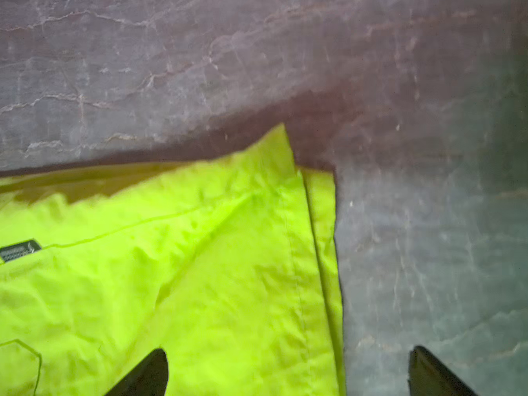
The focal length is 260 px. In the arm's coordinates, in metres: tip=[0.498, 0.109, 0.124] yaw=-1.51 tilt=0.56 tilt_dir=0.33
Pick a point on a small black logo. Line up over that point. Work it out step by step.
Small black logo: at (14, 251)
Where the gripper would land: (303, 301)
Gap right in the picture ≈ -0.232 m
Gap up in the picture ≈ 0.030 m
Picture right, in the arm's axes = (cos(yaw), sin(yaw)) = (cos(-1.51), sin(-1.51)) = (0.061, -0.998)
Picture up, in the arm's axes = (-sin(yaw), cos(yaw)) = (0.998, 0.061)
Move = gap right × picture right + gap up × picture up = -0.232 × (0.061, -0.998) + 0.030 × (0.998, 0.061) = (0.016, 0.233) m
New position = tip + move = (0.498, 0.109) + (0.016, 0.233) = (0.514, 0.342) m
Length of the move = √(0.016² + 0.233²) = 0.234 m
Lined up already (within 0.02 m)? 0.234 ≥ 0.02, so no
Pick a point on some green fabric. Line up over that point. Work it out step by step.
Green fabric: at (184, 259)
Where the gripper would land: (303, 301)
Gap right in the picture ≈ -0.090 m
Gap up in the picture ≈ 0.025 m
Picture right, in the arm's axes = (cos(yaw), sin(yaw)) = (cos(-1.51), sin(-1.51)) = (0.061, -0.998)
Picture up, in the arm's axes = (-sin(yaw), cos(yaw)) = (0.998, 0.061)
Move = gap right × picture right + gap up × picture up = -0.090 × (0.061, -0.998) + 0.025 × (0.998, 0.061) = (0.019, 0.091) m
New position = tip + move = (0.498, 0.109) + (0.019, 0.091) = (0.517, 0.200) m
Length of the move = √(0.019² + 0.091²) = 0.093 m
Lined up already (within 0.02 m)? 0.093 ≥ 0.02, so no
